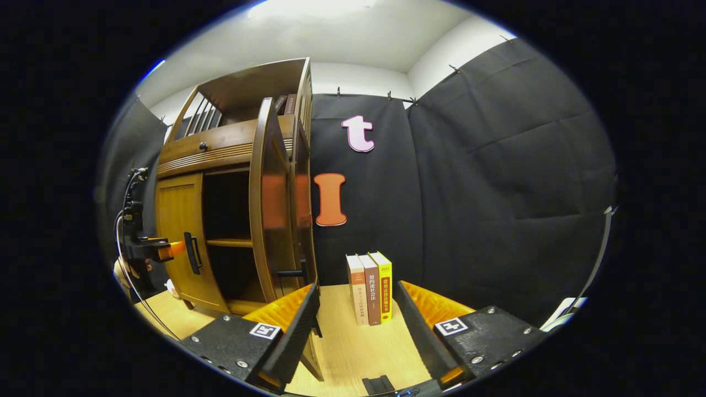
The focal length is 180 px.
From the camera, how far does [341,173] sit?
3.410 feet

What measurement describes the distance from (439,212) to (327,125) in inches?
37.15

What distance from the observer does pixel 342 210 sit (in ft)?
3.336

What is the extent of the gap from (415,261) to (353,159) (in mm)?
831

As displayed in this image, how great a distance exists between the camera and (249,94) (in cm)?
69.1

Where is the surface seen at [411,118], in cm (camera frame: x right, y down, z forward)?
(46.0, -76.0, 121.8)

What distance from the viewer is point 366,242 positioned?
101.7 cm

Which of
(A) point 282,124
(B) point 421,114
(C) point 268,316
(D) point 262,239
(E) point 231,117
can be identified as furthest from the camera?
(B) point 421,114

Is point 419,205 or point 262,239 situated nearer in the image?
point 262,239

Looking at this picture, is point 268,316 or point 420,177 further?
point 420,177

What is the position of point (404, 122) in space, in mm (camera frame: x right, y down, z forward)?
(375, -681, 1170)

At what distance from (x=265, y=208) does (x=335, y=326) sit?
61.6 cm

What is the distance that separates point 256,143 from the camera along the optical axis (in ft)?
0.465

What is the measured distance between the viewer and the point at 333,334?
0.444 meters

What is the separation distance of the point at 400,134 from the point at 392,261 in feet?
3.194

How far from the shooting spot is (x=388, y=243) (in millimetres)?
1033

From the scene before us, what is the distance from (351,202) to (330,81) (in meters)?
2.036

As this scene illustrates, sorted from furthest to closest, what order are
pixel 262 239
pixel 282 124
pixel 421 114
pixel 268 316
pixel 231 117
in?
1. pixel 421 114
2. pixel 231 117
3. pixel 282 124
4. pixel 262 239
5. pixel 268 316

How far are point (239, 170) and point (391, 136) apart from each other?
101.5cm

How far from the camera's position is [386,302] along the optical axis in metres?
0.509

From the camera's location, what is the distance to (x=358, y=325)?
50.1cm

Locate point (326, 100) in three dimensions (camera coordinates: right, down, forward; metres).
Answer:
(-0.212, -0.883, 1.124)

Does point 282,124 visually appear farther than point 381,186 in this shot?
No
